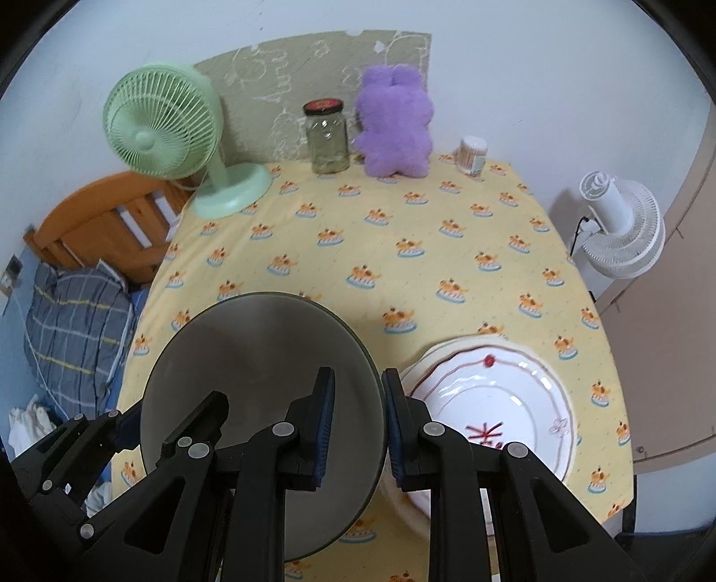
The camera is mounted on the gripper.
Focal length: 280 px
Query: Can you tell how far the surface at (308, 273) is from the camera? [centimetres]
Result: ~36.2 cm.
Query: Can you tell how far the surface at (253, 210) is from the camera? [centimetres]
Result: ~44.4 cm.
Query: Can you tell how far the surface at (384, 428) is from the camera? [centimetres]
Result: ~9.2 cm.
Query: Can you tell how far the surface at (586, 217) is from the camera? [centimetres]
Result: ~47.5 cm.
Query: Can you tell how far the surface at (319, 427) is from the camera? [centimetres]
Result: ~8.2 cm.
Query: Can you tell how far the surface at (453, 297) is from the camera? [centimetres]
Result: ~33.1 cm.
